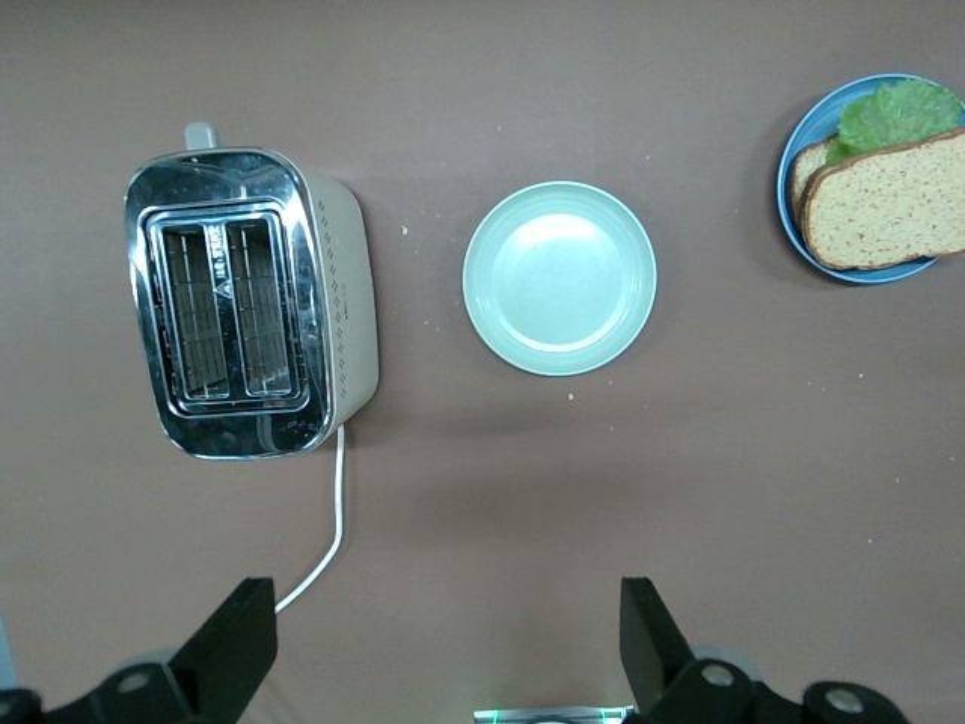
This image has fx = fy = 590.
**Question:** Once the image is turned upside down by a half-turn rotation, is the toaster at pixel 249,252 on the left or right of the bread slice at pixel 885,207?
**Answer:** Right.

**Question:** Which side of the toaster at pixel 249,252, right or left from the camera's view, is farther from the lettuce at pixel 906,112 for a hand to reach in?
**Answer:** Left.

